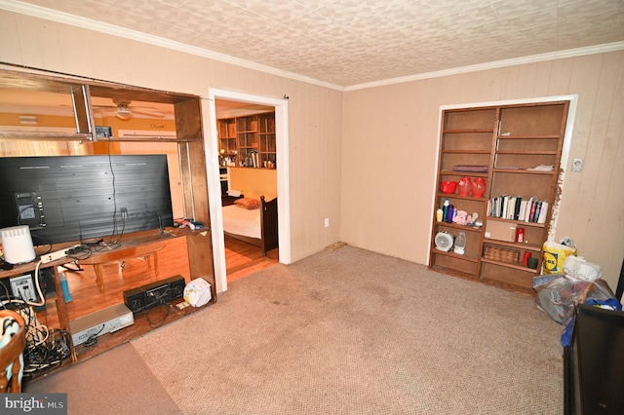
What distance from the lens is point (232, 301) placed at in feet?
9.67

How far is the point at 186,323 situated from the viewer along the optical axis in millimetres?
2568

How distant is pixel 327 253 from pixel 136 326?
8.50 ft

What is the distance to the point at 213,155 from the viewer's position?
9.47ft

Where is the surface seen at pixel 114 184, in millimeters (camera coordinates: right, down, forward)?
(-1634, -190, 2295)

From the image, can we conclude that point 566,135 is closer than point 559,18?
No

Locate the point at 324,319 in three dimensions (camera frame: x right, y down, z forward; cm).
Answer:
(12, 106, 263)

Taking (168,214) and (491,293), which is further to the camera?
(491,293)

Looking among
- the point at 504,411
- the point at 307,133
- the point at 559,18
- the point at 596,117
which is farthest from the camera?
the point at 307,133

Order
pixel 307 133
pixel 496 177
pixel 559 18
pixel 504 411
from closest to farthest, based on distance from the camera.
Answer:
pixel 504 411
pixel 559 18
pixel 496 177
pixel 307 133

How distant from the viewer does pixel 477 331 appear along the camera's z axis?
2.44 meters

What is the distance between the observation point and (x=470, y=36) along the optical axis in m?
2.36

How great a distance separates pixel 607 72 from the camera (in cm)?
255

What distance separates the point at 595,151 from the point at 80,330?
4.84 meters

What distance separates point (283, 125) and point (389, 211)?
6.46 feet

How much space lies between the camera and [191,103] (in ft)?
8.63

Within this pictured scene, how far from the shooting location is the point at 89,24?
2.08 m

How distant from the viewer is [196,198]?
2.85 m

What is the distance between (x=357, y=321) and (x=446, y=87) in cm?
294

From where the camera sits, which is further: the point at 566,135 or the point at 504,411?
the point at 566,135

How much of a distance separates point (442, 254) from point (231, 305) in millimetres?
2764

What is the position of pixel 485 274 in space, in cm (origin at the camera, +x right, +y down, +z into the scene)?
(221, 85, 353)

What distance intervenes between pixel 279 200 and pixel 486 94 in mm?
2811
